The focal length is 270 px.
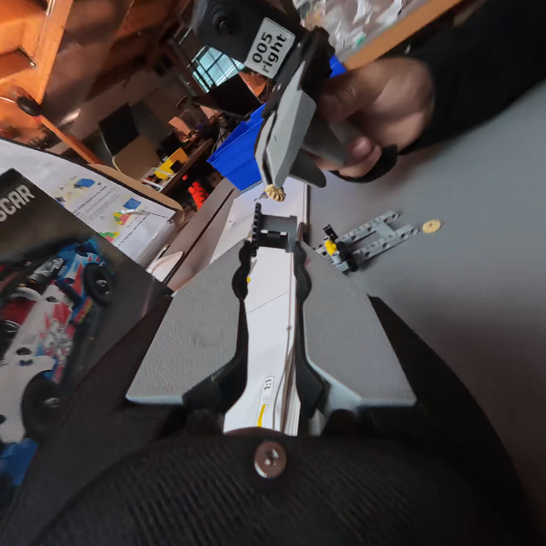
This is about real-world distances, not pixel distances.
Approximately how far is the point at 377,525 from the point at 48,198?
43.4cm

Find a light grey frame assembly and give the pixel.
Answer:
(366,239)

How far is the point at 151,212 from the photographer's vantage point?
56.6cm

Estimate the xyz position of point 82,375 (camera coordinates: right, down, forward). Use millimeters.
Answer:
(-242, 129, 347)

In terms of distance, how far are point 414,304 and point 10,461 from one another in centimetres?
43.3

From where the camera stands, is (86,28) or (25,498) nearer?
(25,498)

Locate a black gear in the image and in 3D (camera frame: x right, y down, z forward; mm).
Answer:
(274,231), at (0, -21, 137)

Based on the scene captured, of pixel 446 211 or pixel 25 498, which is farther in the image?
pixel 446 211

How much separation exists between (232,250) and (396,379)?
8.1cm

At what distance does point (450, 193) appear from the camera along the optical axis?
0.233 metres

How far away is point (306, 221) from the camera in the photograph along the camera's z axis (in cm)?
35.1

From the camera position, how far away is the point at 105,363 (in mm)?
72

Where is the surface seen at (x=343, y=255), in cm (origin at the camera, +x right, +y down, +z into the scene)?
(5.8, -1.5, 22.4)

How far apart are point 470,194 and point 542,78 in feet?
0.485

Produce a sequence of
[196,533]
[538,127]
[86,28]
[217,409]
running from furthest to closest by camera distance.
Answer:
1. [86,28]
2. [538,127]
3. [217,409]
4. [196,533]

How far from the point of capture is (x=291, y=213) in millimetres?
395

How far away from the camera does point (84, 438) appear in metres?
0.057

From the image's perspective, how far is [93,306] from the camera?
0.362m

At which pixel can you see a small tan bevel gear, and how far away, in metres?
(275, 192), 0.159 metres

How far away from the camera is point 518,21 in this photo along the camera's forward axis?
0.731 ft
